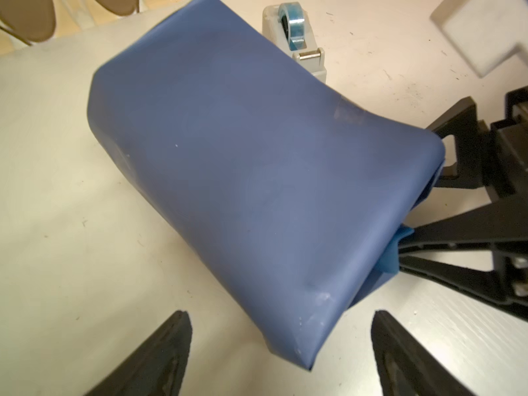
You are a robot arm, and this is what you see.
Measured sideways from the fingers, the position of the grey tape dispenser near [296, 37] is 16 mm to the right.
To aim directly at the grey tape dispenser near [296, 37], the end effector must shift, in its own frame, up.
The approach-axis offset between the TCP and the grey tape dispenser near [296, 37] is 252 mm.
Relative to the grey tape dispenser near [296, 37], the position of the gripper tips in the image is lower.
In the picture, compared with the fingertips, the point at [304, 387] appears lower.
